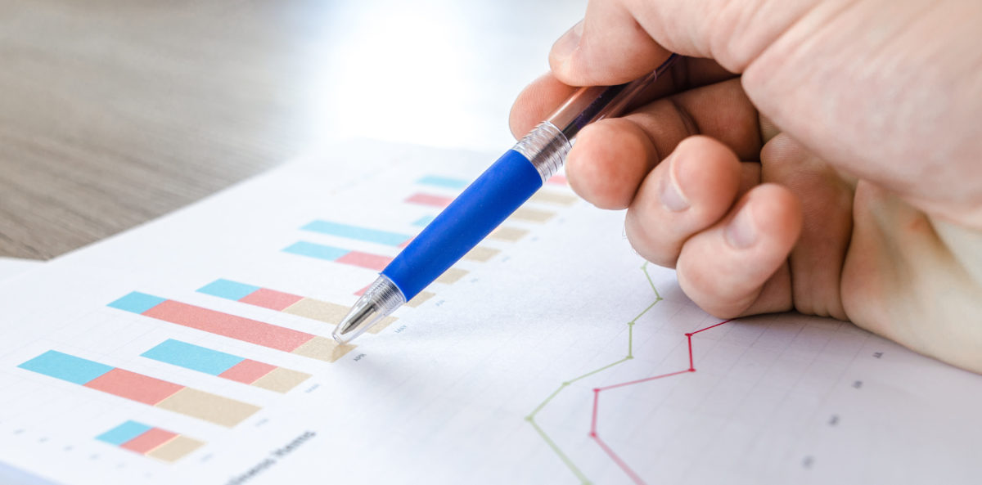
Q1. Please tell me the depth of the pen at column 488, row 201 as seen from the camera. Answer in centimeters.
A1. It's 27.8cm away.

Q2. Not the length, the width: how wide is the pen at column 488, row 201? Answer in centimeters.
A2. Just about 1.0cm.

